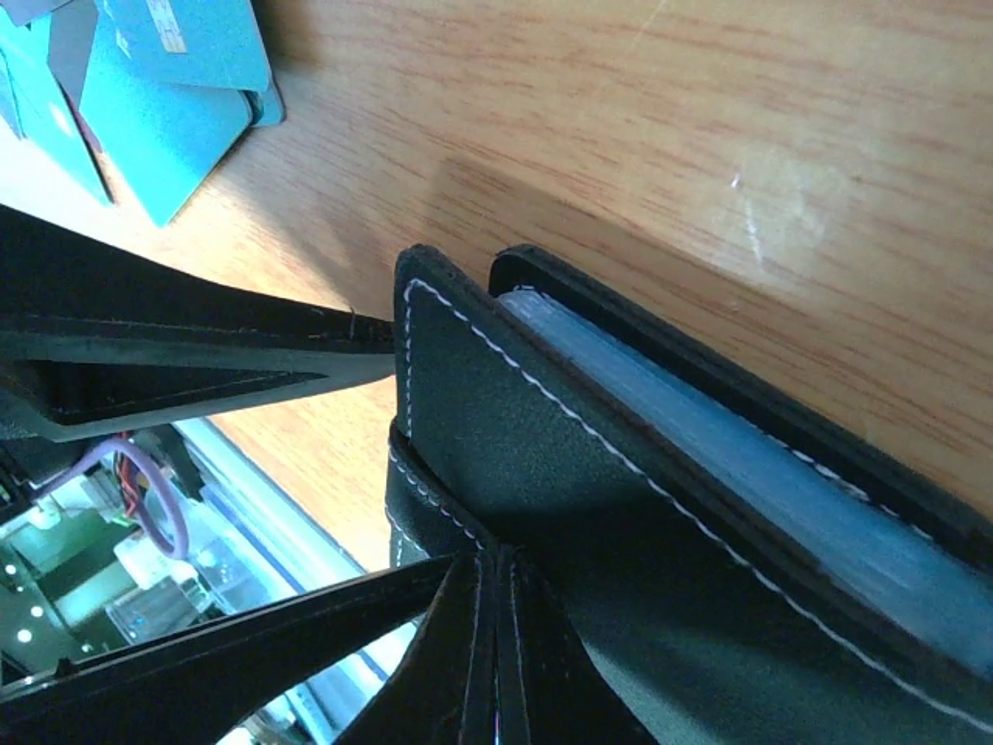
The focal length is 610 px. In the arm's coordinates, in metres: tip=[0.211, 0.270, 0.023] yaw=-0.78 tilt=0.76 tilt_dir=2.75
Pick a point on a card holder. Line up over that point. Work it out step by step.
Card holder: at (711, 620)
Where the gripper would land: (567, 509)
Gap right in the image ≈ 0.029 m
Gap up in the image ≈ 0.027 m (measured in the arm's xy plane; from this camera angle, the point appears below the landing spot)
Image right, in the arm's axes = (cos(yaw), sin(yaw)) = (cos(-0.78), sin(-0.78)) = (0.711, -0.703)
Image up, in the arm's axes = (-sin(yaw), cos(yaw)) = (0.703, 0.711)
Move = gap right × image right + gap up × image up = 0.029 × (0.711, -0.703) + 0.027 × (0.703, 0.711) = (0.040, -0.001) m
Target = tip + move = (0.211, 0.270) + (0.040, -0.001) = (0.251, 0.269) m
Length of the move = √(0.040² + (-0.001)²) = 0.040 m
Lined up before moving (within 0.02 m)? 0.040 ≥ 0.02, so no
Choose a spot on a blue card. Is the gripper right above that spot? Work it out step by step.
Blue card: at (163, 132)
Where the gripper would land: (567, 509)
Gap right in the image ≈ -0.107 m
Gap up in the image ≈ 0.042 m
Image right, in the arm's axes = (cos(yaw), sin(yaw)) = (cos(-0.78), sin(-0.78)) = (0.711, -0.703)
Image up, in the arm's axes = (-sin(yaw), cos(yaw)) = (0.703, 0.711)
Move = gap right × image right + gap up × image up = -0.107 × (0.711, -0.703) + 0.042 × (0.703, 0.711) = (-0.047, 0.105) m
Target = tip + move = (0.211, 0.270) + (-0.047, 0.105) = (0.164, 0.375) m
Length of the move = √((-0.047)² + 0.105²) = 0.115 m
Lined up (within 0.02 m)? 0.115 ≥ 0.02, so no
